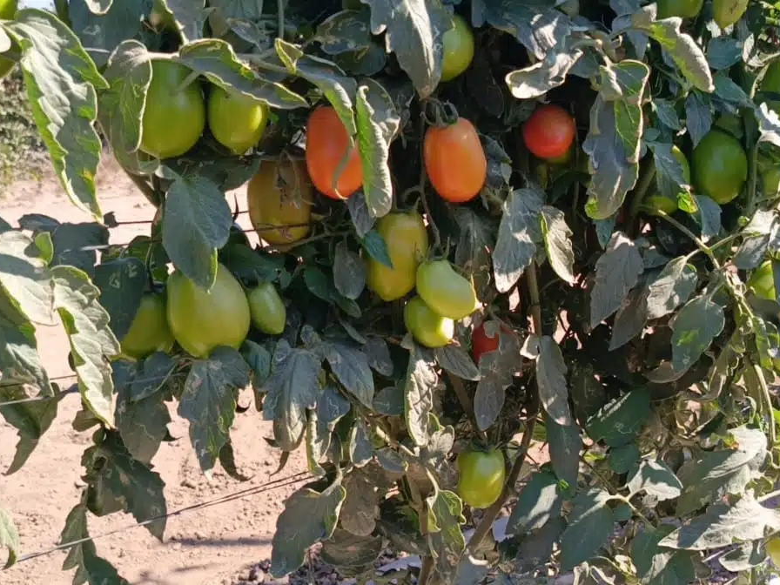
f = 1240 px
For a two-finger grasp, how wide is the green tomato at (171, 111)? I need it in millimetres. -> 40 millimetres
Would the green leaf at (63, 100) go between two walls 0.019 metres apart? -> no
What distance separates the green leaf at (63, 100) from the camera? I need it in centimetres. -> I'd estimate 71.2 centimetres.
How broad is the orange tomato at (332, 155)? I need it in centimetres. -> Something like 3.8 centimetres.
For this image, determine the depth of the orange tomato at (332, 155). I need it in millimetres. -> Close to 881 millimetres.
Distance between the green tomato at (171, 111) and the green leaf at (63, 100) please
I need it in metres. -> Close to 0.115 metres.
